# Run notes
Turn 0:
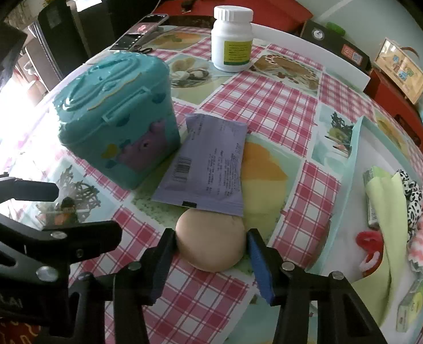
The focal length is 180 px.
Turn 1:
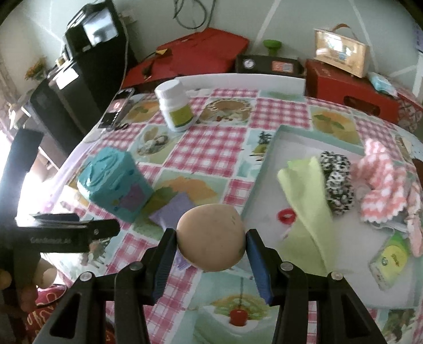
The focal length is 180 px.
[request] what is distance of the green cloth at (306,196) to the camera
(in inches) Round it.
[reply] 7 in
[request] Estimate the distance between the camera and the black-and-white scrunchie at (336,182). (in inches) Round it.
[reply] 7 in
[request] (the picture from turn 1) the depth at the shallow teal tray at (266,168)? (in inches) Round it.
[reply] 10 in
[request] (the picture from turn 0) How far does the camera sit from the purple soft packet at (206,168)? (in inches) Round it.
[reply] 5 in
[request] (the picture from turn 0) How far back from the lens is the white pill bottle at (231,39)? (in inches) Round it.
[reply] 7 in
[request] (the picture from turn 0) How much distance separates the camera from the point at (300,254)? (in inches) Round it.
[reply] 5 in
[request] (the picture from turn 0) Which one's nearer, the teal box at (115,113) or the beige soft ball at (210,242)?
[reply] the teal box
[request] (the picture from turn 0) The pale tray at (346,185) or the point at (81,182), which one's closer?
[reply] the pale tray at (346,185)
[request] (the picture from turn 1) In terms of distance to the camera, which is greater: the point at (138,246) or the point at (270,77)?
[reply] the point at (270,77)
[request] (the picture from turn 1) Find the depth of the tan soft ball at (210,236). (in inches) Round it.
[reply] 4 in
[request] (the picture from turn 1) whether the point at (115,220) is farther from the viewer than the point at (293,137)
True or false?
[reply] false
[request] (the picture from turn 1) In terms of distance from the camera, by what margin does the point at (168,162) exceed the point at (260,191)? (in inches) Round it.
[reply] 3 in
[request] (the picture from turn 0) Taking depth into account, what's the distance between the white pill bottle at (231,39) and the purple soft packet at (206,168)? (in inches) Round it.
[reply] 7 in
